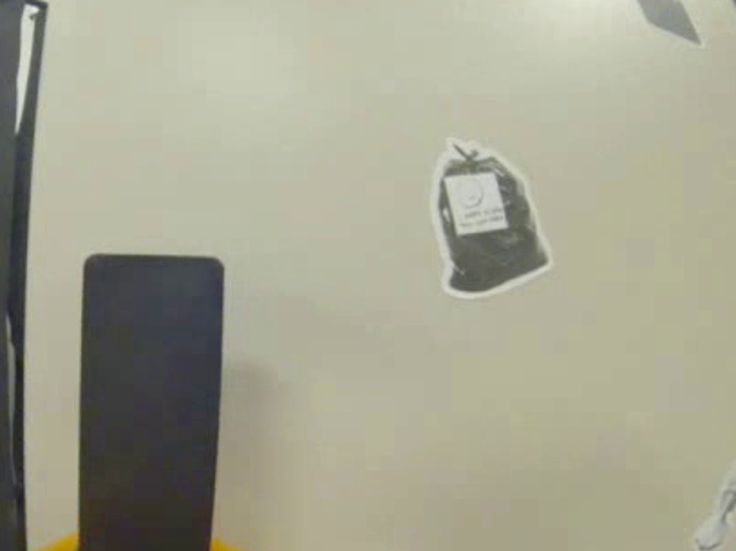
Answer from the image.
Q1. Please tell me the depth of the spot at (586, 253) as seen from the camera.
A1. The camera is 17.7 centimetres from the spot at (586, 253).

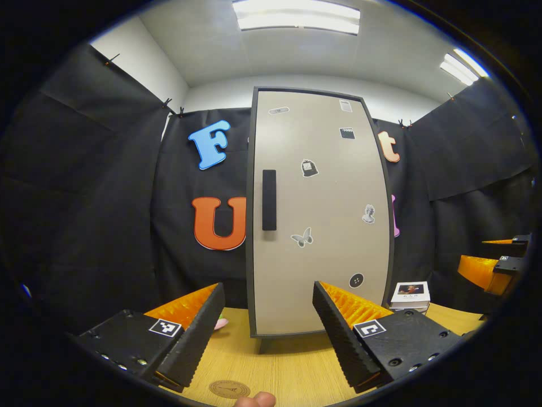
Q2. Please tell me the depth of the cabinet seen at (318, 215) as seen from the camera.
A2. The camera is 43.8 centimetres from the cabinet seen at (318, 215).

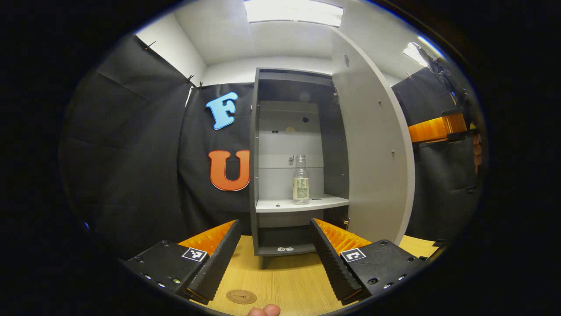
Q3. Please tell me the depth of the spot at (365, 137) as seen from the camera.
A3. The camera is 37.4 centimetres from the spot at (365, 137).

